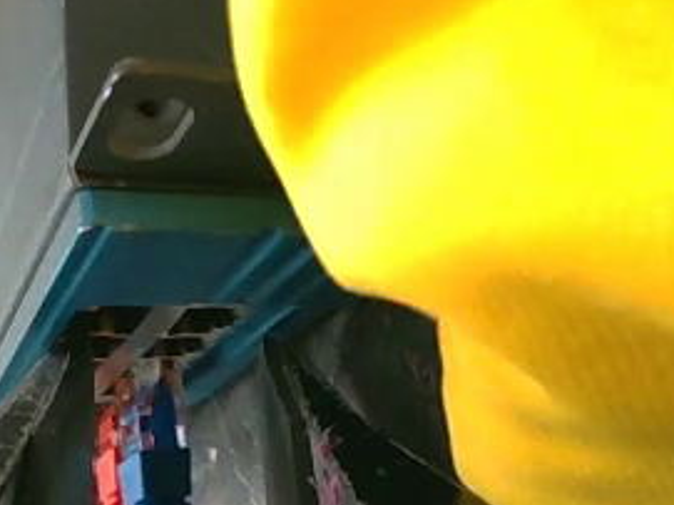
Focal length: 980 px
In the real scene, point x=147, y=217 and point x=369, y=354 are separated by 6 cm, point to point.
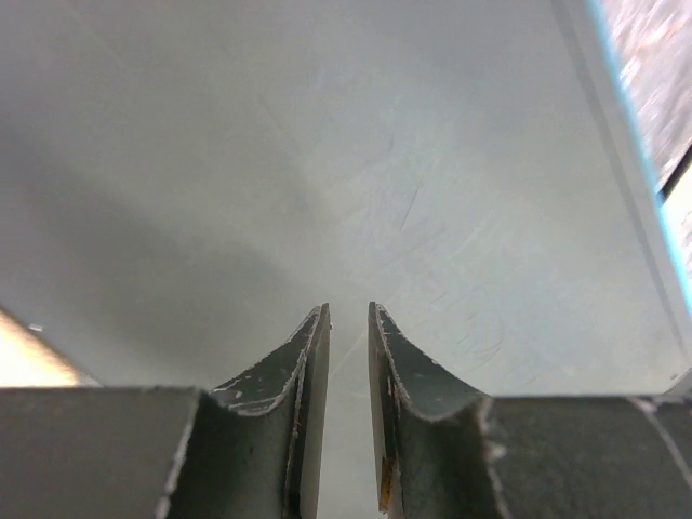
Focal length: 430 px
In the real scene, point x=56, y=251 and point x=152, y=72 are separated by 8 cm, point to point.
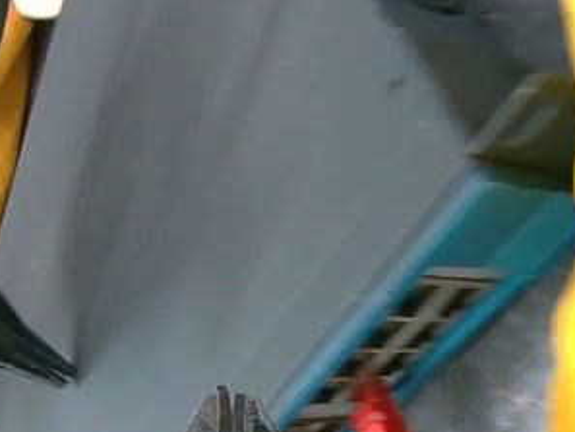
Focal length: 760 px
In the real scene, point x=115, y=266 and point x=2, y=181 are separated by 38 cm, point to point.
